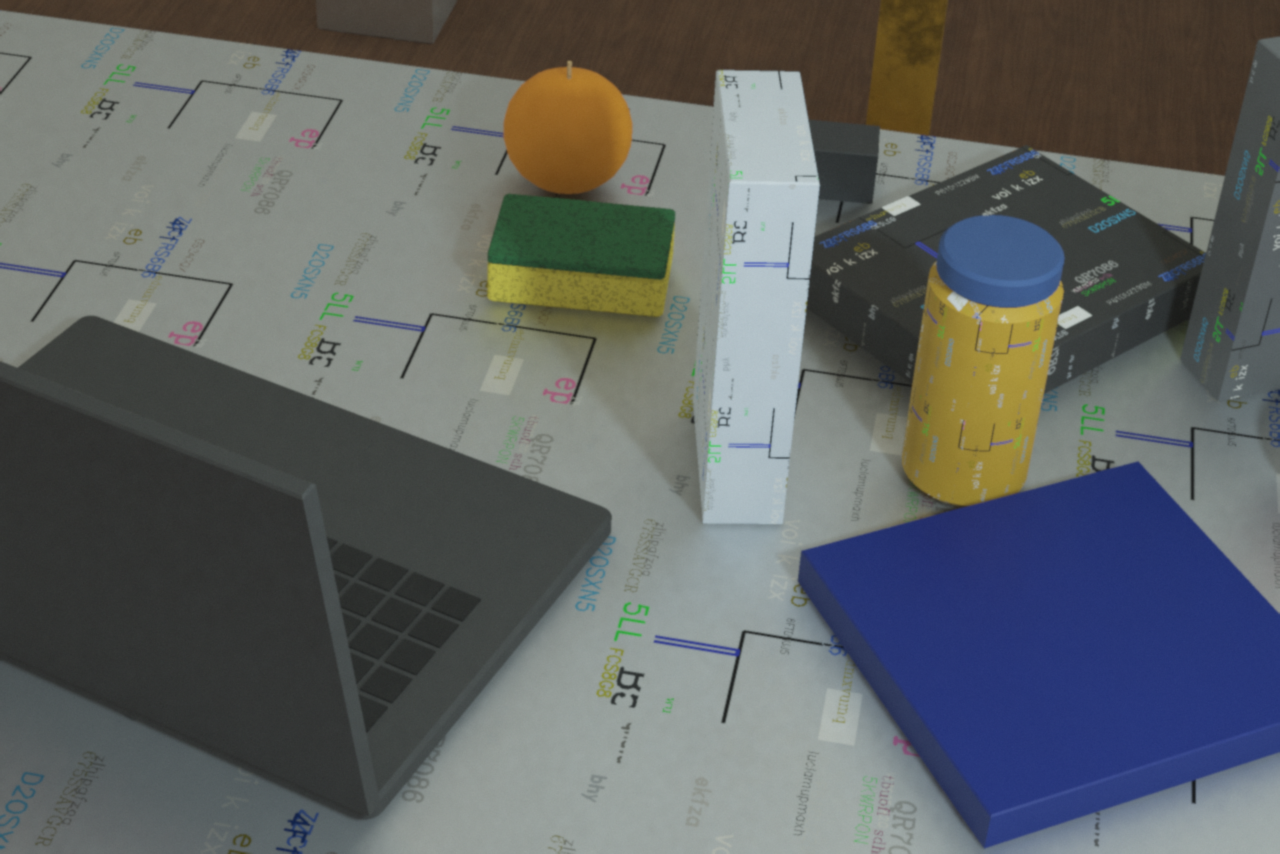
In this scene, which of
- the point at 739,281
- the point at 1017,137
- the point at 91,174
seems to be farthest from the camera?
the point at 1017,137

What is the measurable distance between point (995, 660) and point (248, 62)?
2.157 feet

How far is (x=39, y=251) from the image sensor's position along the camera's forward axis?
3.902 ft

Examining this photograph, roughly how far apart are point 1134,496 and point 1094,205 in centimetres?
23.7

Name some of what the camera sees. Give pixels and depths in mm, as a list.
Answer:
- laptop (239,564): 791 mm
- box (1057,647): 952 mm

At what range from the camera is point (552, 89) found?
121.6cm

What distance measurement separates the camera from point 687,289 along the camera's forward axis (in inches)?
46.71

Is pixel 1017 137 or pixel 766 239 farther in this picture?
pixel 1017 137

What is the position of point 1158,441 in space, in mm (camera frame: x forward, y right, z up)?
(1100, 260, -7)

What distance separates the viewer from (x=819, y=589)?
986 millimetres

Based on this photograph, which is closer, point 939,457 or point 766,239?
point 766,239

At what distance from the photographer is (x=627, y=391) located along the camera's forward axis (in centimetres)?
111.4

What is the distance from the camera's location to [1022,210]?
1.205 metres

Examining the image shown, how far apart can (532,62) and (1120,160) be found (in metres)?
0.836

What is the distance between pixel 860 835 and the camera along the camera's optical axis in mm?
892

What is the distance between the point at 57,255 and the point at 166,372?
0.462 ft

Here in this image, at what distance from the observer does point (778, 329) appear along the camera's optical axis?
0.966m

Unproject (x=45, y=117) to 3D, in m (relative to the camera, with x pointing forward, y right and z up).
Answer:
(1.297, -0.352, 0.183)
